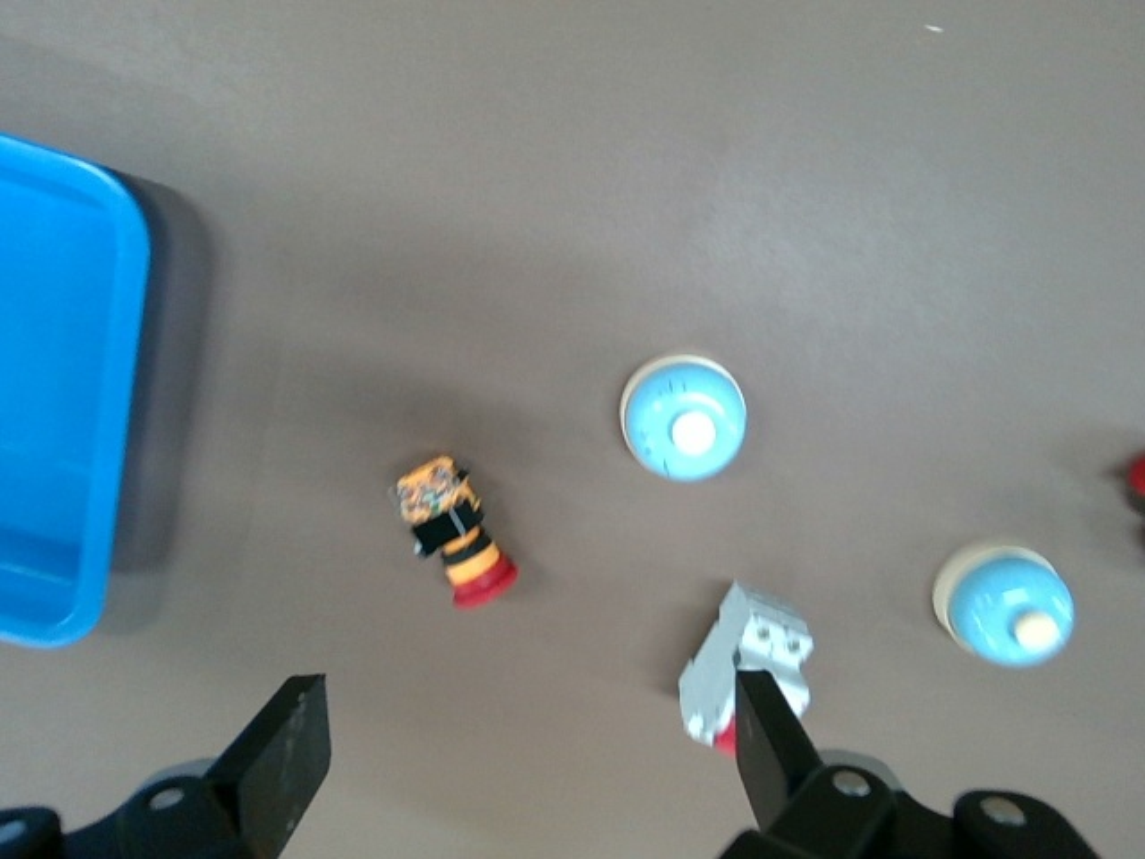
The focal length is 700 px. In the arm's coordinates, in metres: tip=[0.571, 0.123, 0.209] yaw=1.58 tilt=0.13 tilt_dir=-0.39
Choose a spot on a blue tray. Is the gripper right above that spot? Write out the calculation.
Blue tray: pixel (74, 228)
Spot straight below the gripper: (572, 448)
Offset right in the picture ~ -0.251 m
Offset up in the picture ~ 0.118 m
Picture right, in the arm's axes = (cos(yaw), sin(yaw)) = (cos(1.58), sin(1.58)) = (-0.009, 1.000)
Picture up, in the arm's axes = (-sin(yaw), cos(yaw)) = (-1.000, -0.009)
Move = offset right * picture right + offset up * picture up = -0.251 * (-0.009, 1.000) + 0.118 * (-1.000, -0.009) = (-0.116, -0.252) m
Target = tip + move = (0.571, 0.123) + (-0.116, -0.252) = (0.455, -0.129) m
Distance to move = sqrt((-0.116)**2 + (-0.252)**2) = 0.277 m
Lined up (within 0.02 m)? 0.277 >= 0.02, so no
